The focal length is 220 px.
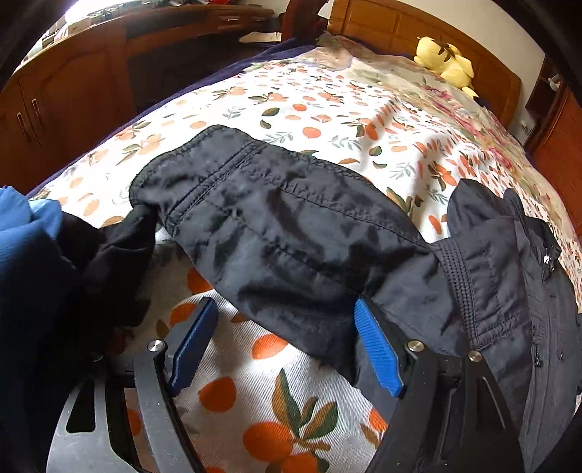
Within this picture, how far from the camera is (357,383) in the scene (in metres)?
0.092

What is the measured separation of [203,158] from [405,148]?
0.650ft

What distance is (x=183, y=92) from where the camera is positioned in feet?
0.899

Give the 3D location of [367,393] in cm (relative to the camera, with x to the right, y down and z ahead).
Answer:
(4.0, 7.3, 8.6)

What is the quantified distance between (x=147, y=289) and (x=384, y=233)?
132 millimetres

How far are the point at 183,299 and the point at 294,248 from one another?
6.5 centimetres

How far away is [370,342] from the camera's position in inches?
3.26

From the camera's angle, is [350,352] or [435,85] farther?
[435,85]

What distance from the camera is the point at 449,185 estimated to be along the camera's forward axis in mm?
204

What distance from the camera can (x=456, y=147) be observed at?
0.889 ft

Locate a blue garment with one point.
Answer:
(24, 232)

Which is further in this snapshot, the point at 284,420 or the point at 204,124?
the point at 204,124

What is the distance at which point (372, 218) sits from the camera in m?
0.112

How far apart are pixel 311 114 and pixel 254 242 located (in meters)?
0.209

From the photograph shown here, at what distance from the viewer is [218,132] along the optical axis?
14.0cm

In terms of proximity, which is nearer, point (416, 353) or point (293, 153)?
point (416, 353)

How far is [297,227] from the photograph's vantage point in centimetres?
10.9

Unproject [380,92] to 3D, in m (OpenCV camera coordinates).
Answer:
(0.205, -0.328, 0.373)
